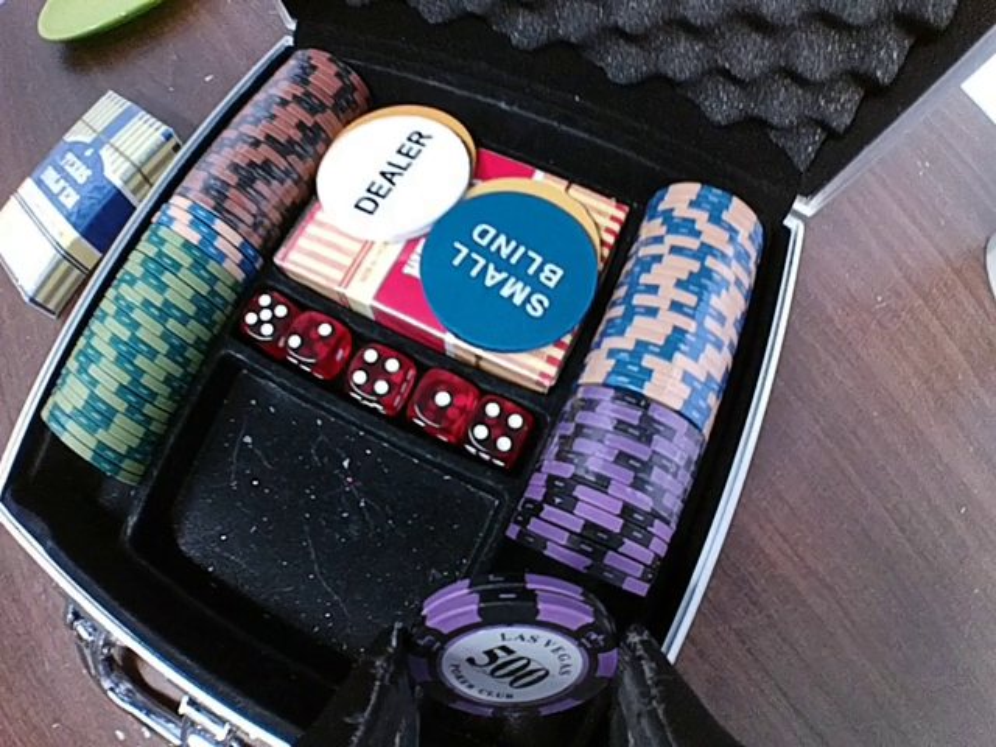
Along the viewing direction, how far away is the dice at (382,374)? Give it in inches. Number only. 5.7
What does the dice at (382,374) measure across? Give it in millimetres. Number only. 19
